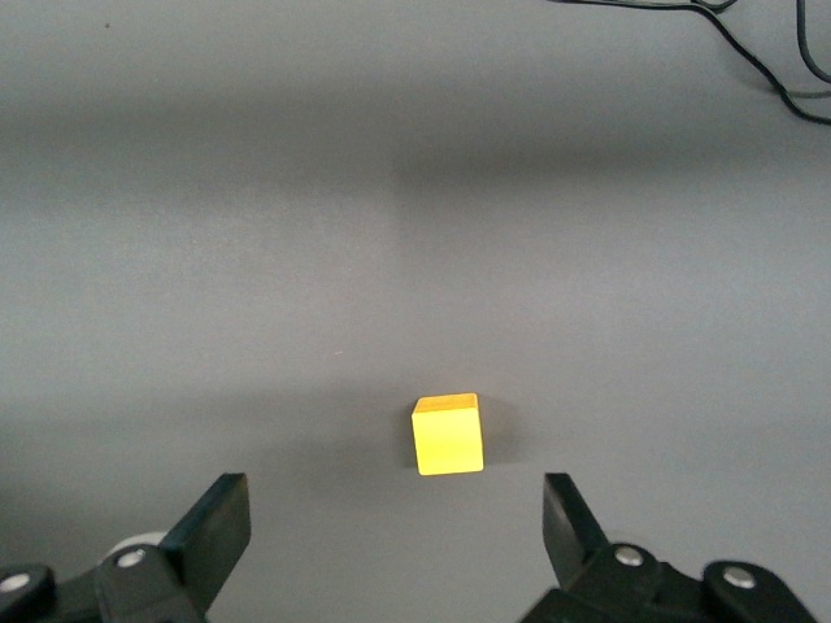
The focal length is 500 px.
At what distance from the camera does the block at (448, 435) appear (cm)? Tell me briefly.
Depth: 38.3 cm.
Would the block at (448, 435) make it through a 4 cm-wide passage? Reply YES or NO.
NO
